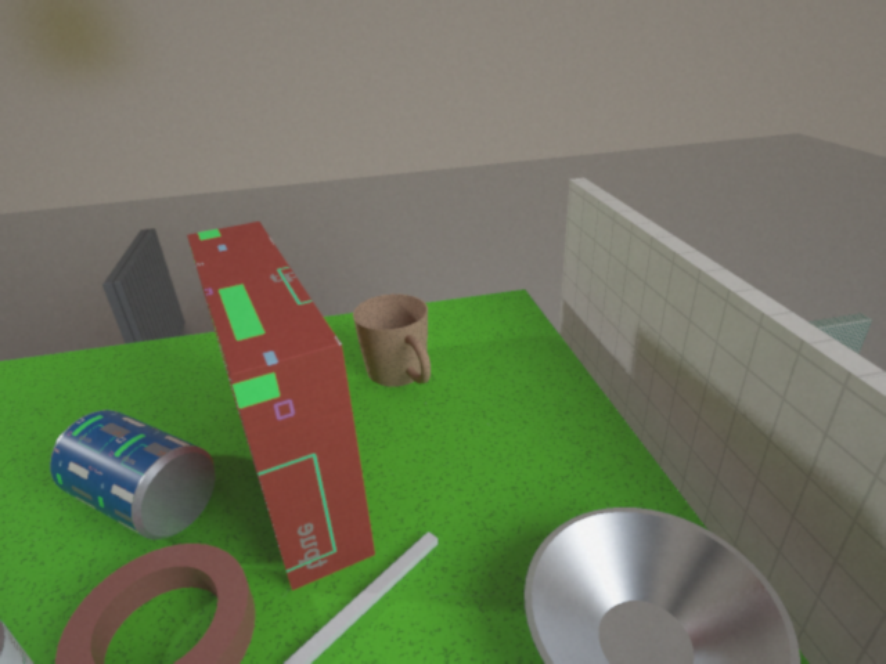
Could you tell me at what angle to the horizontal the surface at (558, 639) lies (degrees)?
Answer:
40
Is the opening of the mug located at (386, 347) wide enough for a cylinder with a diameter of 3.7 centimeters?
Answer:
Yes.
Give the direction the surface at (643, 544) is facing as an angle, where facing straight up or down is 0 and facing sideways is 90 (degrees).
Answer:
40
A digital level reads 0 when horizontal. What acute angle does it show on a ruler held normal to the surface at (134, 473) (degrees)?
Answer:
60
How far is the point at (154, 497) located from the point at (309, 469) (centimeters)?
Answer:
14.4
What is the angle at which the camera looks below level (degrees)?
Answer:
31
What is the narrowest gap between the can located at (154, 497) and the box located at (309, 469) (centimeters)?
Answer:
3.0
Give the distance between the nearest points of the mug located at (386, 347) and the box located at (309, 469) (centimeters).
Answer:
6.9
